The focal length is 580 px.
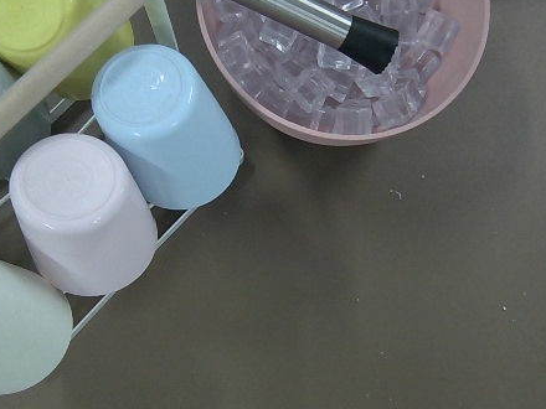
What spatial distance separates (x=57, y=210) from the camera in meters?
0.29

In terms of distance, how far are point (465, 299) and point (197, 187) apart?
0.783 ft

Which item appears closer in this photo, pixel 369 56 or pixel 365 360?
pixel 369 56

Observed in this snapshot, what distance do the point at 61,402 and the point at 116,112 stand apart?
238 mm

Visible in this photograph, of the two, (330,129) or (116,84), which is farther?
(330,129)

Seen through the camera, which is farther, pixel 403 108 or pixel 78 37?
pixel 403 108

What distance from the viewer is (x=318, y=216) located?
1.506 ft

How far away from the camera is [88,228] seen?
0.29 metres

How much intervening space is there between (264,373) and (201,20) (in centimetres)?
25.4

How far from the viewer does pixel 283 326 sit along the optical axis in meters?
0.44

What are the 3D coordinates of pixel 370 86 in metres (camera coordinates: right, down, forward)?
(0.073, -0.088, 0.433)

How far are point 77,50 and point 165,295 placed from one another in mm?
207

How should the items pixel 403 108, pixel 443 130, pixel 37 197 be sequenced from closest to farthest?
pixel 37 197 → pixel 403 108 → pixel 443 130

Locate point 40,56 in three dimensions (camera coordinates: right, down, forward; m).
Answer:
(-0.121, -0.077, 0.312)

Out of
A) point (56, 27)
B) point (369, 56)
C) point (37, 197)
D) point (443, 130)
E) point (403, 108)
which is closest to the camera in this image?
point (37, 197)

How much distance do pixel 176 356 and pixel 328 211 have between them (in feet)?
0.53

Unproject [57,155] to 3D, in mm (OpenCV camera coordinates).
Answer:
(-107, -24, 296)

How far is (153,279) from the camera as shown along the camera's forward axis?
1.451 ft

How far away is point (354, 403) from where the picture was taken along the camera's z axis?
0.43 meters

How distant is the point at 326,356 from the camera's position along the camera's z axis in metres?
0.44

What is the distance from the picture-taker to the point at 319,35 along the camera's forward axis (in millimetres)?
392

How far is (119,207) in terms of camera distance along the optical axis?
29.7cm

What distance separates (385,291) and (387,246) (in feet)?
0.12
